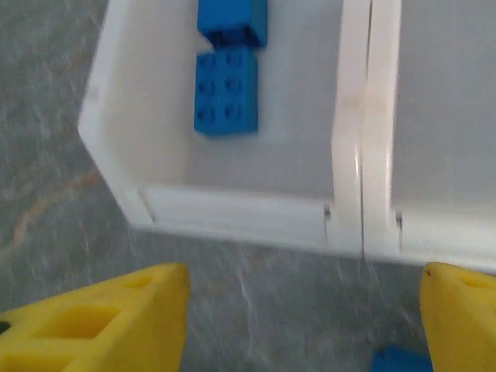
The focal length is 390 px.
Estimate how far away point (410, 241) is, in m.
0.161
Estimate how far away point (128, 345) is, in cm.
6.3
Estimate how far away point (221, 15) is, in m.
0.218
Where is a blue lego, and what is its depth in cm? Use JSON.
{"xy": [394, 362], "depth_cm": 16.6}
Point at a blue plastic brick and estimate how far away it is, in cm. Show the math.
Location: (232, 0)
Opposite edges: (198, 6), (267, 6)
Apparent span = 267 - 198 = 69 px
True span ~ 4.1 cm
Depth = focal length * true span / apparent span = 390 * 4.1 / 69 = 23.2 cm
